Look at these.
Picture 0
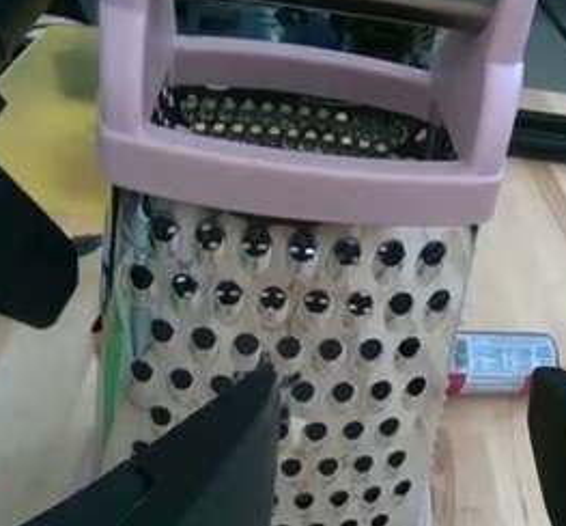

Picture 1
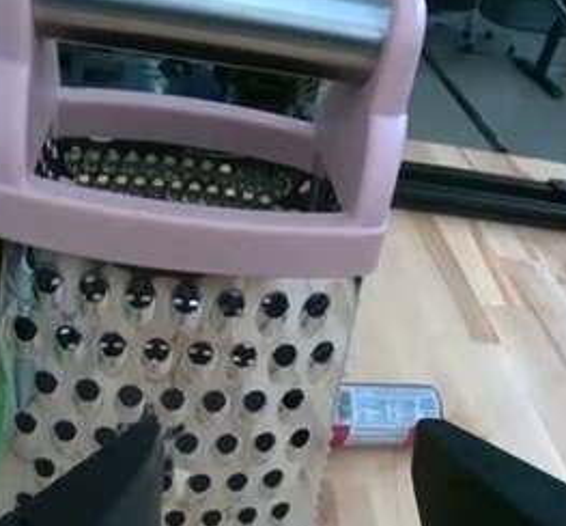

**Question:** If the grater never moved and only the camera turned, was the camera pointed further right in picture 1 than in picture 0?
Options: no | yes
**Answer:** yes

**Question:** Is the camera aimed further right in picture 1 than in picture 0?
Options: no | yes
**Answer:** yes

